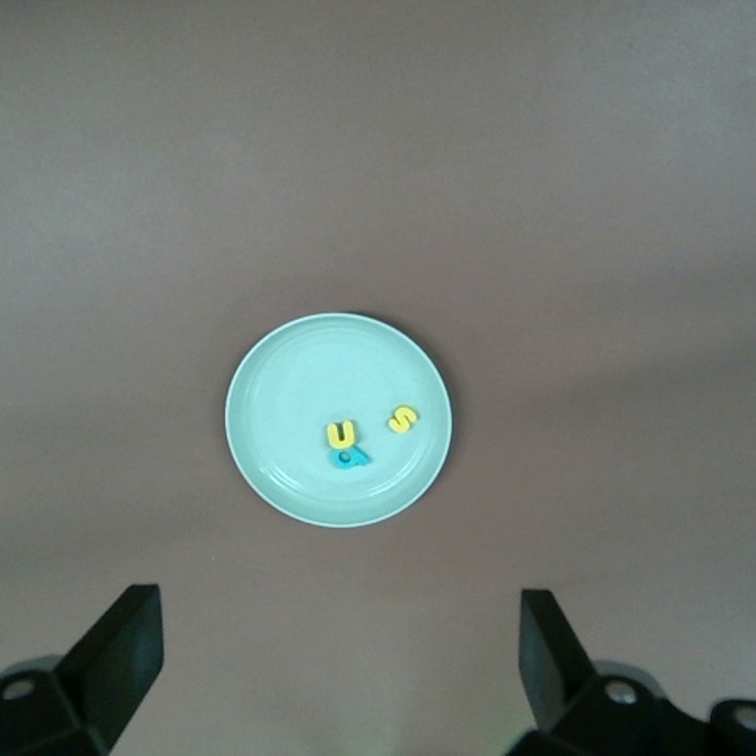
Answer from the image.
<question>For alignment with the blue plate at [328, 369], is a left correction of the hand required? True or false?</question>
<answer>True.</answer>
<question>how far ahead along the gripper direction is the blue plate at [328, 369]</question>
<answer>38.3 cm.</answer>
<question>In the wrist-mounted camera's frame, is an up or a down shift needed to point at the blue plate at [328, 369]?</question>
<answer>Up.</answer>
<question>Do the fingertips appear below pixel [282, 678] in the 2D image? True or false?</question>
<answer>False.</answer>
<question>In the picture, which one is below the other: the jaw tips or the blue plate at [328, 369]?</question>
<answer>The jaw tips.</answer>
